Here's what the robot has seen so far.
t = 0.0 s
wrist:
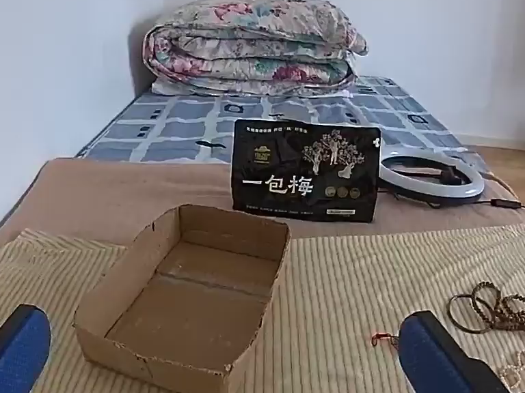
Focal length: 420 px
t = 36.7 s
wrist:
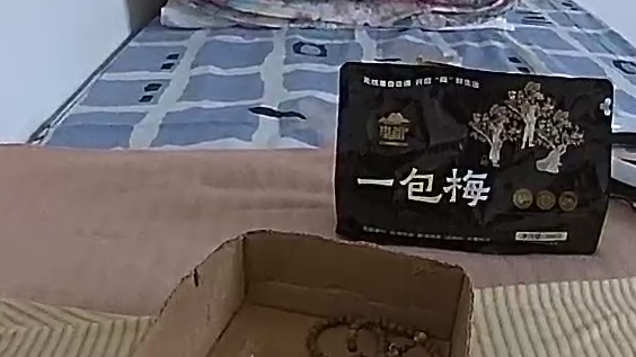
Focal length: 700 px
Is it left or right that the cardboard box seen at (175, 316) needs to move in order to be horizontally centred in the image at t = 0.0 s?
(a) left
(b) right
(b) right
